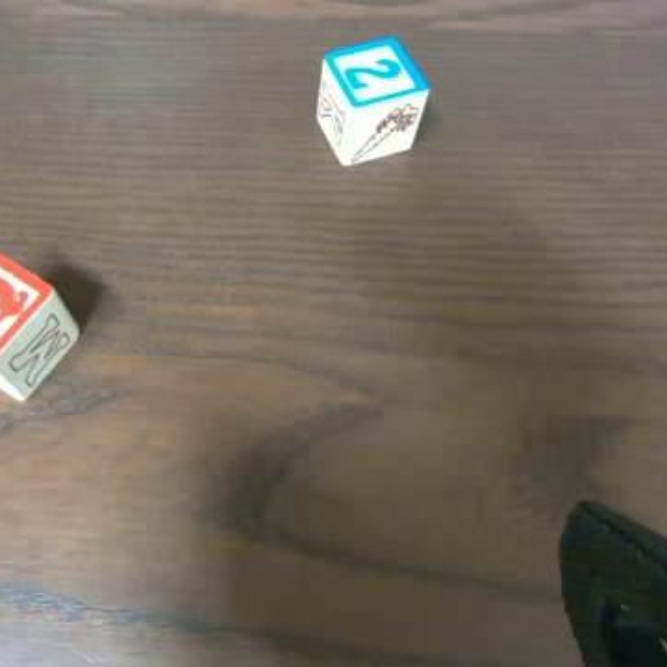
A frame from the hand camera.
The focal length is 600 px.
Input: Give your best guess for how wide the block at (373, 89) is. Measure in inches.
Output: My estimate is 1.7 in.
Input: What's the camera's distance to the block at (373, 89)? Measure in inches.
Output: That's 8.2 in.
